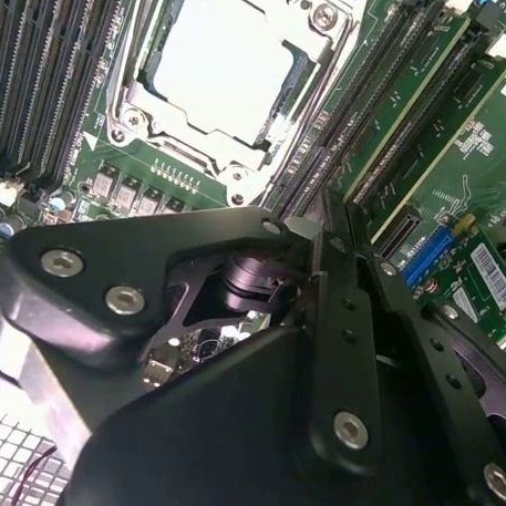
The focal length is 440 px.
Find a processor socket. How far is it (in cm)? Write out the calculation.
Location: (237, 57)
Edges: (138, 7), (320, 102)
Span in the image = sqrt((320 - 138)**2 + (102 - 7)**2) = 205 px
Actual span ~ 7.4 cm
Distance from the camera = focal length * actual span / span in the image = 440 * 7.4 / 205 = 15.9 cm
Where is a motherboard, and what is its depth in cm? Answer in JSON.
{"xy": [456, 102], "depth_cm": 15.3}
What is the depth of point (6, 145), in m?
0.185
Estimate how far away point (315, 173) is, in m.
0.185
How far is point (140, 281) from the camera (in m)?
0.077
